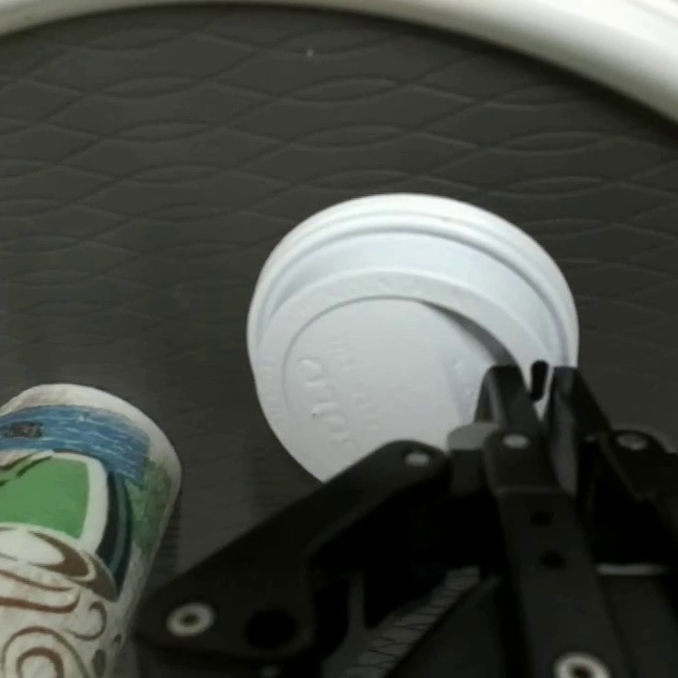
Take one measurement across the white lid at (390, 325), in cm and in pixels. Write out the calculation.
Physical size ≈ 8.0 cm
Edge pixels: (251, 364), (564, 279)
Size in pixels = √((564 − 251)² + (364 − 279)²) = 324 px
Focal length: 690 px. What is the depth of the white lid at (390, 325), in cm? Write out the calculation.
Depth = focal length × physical size ÷ size in pixels = 690 × 8.0 ÷ 324 = 17.0 cm
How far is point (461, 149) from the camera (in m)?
0.161
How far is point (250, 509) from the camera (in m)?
0.238
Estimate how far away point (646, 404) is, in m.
0.193
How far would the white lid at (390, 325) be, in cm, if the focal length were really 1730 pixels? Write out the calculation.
Depth = focal length × physical size ÷ size in pixels = 1730 × 8.0 ÷ 324 = 42.7 cm
